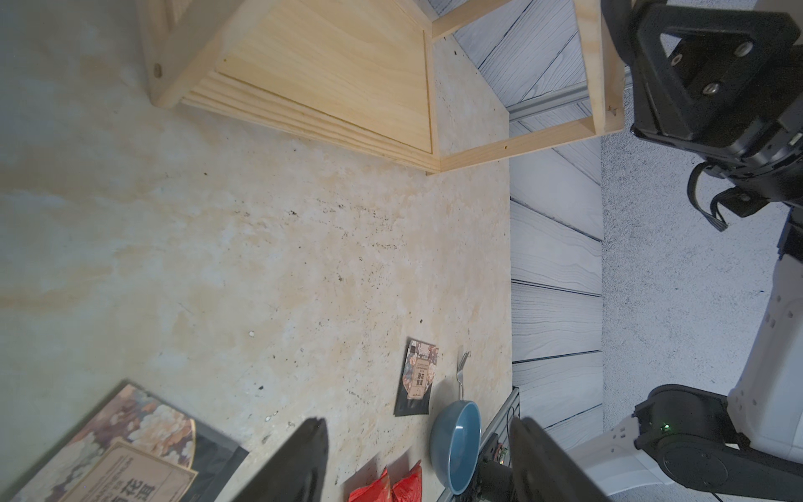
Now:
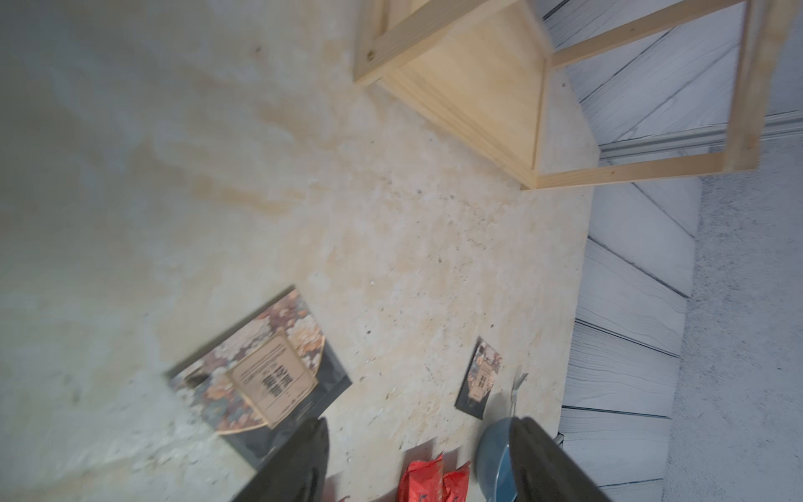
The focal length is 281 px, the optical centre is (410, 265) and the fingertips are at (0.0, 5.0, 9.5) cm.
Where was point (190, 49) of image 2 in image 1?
out of view
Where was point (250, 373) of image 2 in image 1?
out of view
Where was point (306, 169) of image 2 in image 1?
[103, 234]
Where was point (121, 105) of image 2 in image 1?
out of view
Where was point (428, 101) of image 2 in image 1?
[269, 111]
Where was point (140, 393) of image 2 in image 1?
out of view
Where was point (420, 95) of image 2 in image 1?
[253, 105]
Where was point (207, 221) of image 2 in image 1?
out of view
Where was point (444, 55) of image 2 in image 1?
[281, 50]
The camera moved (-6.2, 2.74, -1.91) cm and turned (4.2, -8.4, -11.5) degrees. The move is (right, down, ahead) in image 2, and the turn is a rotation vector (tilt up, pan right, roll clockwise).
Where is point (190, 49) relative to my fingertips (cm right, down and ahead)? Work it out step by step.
Same point in image 1: out of view, so can't triangulate
Estimated depth ≈ 14.0 cm
Right of the camera ≈ -11.0 cm
Down from the camera ≈ -10.1 cm
From the fingertips = (right, down, depth) - fingertips = (-11.0, -10.1, 14.0) - (0.0, 5.0, 9.5) = (-11.0, -15.1, 4.5) cm
Between the fingers? no
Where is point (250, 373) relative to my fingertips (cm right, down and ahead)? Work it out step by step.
Same point in image 1: out of view, so can't triangulate
Estimated depth ≈ 17.6 cm
Right of the camera ≈ -10.1 cm
Down from the camera ≈ 6.3 cm
From the fingertips = (right, down, depth) - fingertips = (-10.1, 6.3, 17.6) - (0.0, 5.0, 9.5) = (-10.1, 1.3, 8.1) cm
Between the fingers? no
